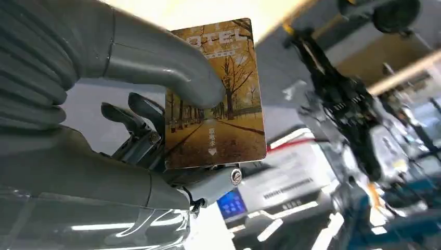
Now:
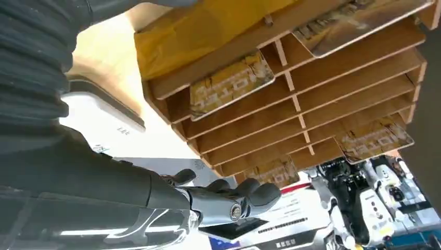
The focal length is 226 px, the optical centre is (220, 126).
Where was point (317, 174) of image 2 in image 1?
[325, 117]
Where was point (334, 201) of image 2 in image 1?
[344, 141]
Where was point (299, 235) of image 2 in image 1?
[304, 195]
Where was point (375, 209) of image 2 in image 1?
[387, 146]
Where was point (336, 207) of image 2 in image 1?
[347, 147]
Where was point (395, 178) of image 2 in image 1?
[400, 126]
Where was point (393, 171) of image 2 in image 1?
[398, 119]
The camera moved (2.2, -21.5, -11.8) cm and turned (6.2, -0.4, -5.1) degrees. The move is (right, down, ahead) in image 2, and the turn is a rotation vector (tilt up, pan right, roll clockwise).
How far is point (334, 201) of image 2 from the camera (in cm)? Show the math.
Match in image 1: (344, 141)
Lens distortion: small
With the camera's turn undone = (344, 141) rotated by (-6.2, 0.4, 5.1) degrees = (345, 177)
Disparity in y = 177 − 201 = -24 px
Pixels from centre = 177 − 126 = 51 px
Depth = (focal length × move down − pixels from centre × move ahead) / disparity = (226 × (-21.5) − 51 × (-11.8)) / (-24) = (-4859 − (-601.8)) / (-24) = -4257.2 / (-24) = 177.4 cm
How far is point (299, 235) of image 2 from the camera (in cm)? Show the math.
Match in image 1: (304, 195)
Lens distortion: small
With the camera's turn undone = (304, 195) rotated by (-6.2, 0.4, 5.1) degrees = (302, 231)
Disparity in y = 231 − 235 = -4 px, too small to triangulate
Estimated depth ≈ 732.9 cm
